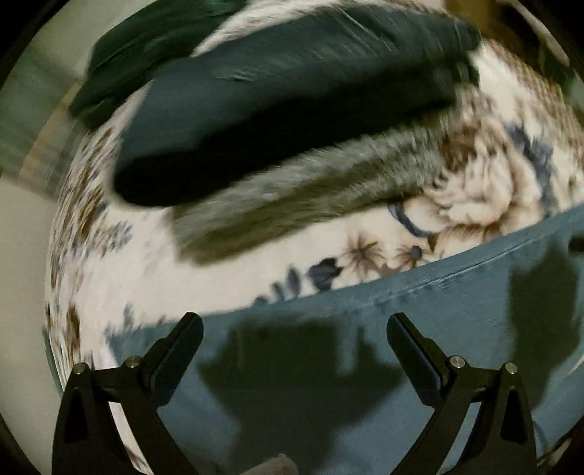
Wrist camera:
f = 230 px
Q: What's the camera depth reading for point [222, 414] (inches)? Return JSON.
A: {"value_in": 6.9}
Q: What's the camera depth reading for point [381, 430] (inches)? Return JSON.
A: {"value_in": 5.3}
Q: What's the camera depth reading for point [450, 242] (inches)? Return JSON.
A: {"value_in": 5.8}
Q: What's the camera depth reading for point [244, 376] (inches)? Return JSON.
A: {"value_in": 7.0}
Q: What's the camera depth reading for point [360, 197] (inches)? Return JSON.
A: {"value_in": 6.3}
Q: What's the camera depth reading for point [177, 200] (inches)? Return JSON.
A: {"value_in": 5.1}
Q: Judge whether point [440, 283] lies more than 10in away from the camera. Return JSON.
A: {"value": false}
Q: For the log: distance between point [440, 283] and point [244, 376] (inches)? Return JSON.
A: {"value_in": 7.3}
